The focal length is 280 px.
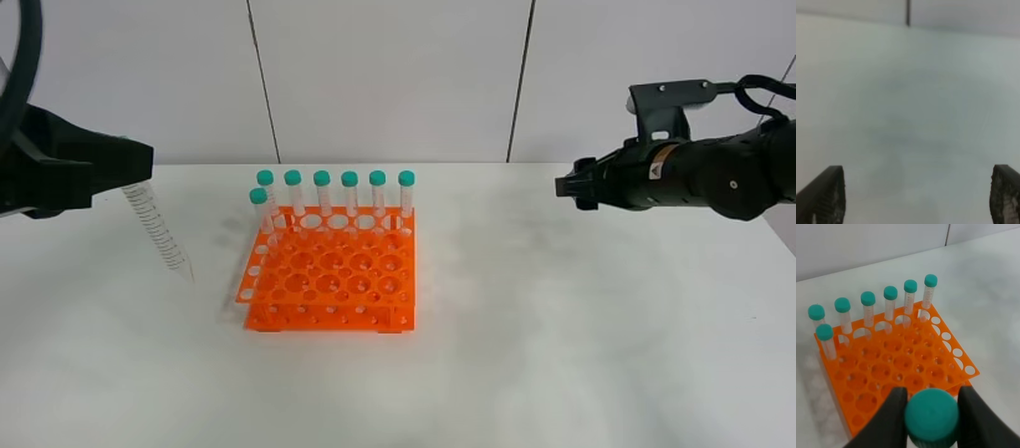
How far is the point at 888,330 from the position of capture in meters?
0.47

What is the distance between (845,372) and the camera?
1.358 ft

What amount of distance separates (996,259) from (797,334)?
18.72 inches

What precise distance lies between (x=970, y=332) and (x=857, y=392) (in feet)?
0.82

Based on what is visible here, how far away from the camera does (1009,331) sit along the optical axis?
0.55m

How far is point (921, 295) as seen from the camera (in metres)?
0.58

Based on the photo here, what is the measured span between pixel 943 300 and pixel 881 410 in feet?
1.65

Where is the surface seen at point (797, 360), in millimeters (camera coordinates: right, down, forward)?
(-176, 39, 466)

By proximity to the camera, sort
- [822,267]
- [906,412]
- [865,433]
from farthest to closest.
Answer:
[822,267] → [906,412] → [865,433]

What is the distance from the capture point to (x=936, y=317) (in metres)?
0.53

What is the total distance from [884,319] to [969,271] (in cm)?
28.0

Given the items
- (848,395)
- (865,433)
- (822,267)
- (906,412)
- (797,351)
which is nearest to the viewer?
(865,433)

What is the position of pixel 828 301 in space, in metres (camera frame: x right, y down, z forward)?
(-0.149, -0.065, 0.546)

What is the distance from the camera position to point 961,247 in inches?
27.20

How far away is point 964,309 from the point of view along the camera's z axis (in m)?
0.57

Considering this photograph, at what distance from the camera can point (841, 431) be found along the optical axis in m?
0.41

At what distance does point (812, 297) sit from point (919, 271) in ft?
0.76

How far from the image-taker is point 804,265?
1.782ft

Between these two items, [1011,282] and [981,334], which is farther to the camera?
[1011,282]

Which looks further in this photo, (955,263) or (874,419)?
(955,263)

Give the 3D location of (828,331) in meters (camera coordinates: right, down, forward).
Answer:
(-0.099, -0.005, 0.361)

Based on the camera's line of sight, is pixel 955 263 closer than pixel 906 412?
No

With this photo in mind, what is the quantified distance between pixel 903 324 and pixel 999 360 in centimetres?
18.6
